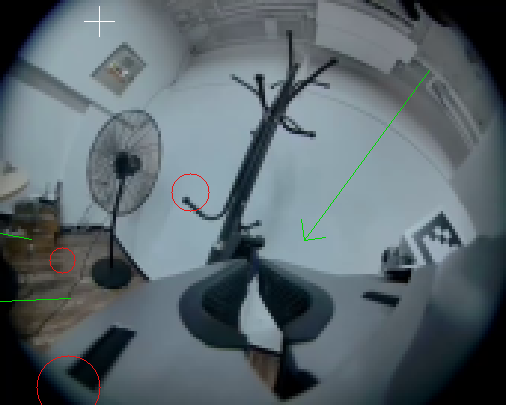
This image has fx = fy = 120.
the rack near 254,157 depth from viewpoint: 12.7 inches
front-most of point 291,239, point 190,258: point 291,239
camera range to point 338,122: 29.4 inches
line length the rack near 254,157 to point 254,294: 34.5 inches
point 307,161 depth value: 29.8 inches
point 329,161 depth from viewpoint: 28.7 inches
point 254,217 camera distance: 30.3 inches
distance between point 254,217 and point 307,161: 21.0 inches
